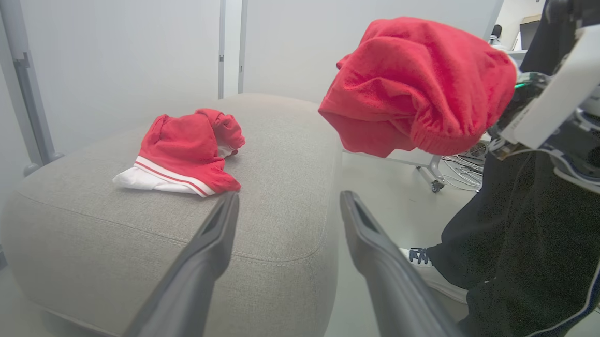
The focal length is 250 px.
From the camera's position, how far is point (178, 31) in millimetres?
1026

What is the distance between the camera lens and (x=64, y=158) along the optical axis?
16.97 inches

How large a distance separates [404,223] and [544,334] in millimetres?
648

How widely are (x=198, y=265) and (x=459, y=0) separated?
143.4cm

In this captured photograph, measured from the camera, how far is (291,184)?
1.466 feet

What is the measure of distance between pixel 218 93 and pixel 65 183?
121.3 cm

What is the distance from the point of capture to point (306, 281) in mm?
329

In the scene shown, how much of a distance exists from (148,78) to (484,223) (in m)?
1.152

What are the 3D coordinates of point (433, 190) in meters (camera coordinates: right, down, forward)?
(0.696, 0.118, 1.342)

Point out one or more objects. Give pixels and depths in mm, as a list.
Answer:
- person [532,251]: 390 mm

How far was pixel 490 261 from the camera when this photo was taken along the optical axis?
22.63 inches

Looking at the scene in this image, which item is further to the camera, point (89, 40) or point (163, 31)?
point (163, 31)

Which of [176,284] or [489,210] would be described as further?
[489,210]

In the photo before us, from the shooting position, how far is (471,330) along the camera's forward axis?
516 millimetres

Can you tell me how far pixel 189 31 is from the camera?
109.8cm

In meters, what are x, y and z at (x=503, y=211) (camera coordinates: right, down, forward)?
(0.414, 0.088, 0.516)

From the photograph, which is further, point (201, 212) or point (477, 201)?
point (477, 201)

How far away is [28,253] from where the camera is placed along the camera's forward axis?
34.8cm
